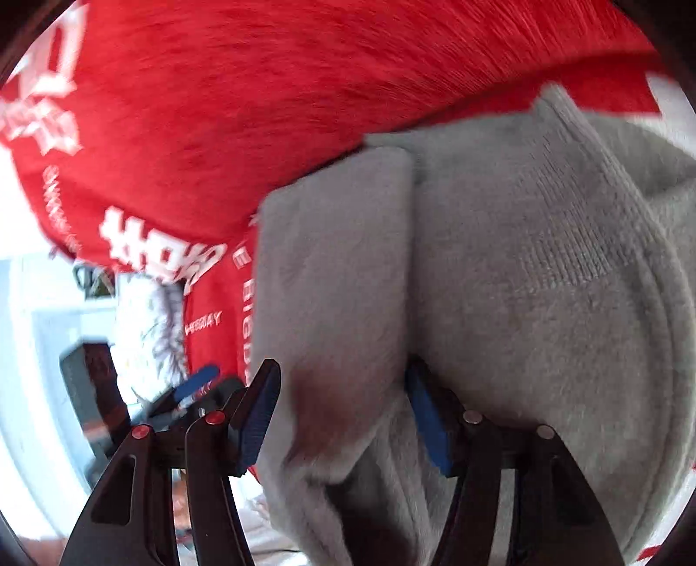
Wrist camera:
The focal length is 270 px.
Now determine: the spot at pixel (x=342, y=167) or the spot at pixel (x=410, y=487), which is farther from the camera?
The spot at pixel (x=342, y=167)

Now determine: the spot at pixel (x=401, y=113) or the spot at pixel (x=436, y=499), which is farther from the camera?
The spot at pixel (x=401, y=113)

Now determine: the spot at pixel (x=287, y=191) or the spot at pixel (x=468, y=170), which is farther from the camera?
The spot at pixel (x=287, y=191)

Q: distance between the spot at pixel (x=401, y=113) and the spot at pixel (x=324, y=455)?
About 17.5 cm

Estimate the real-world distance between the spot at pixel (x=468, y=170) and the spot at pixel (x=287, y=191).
About 13.6 cm

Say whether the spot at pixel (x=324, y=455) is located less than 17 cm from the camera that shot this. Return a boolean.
True

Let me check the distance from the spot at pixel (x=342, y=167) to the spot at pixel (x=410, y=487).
About 18.1 cm

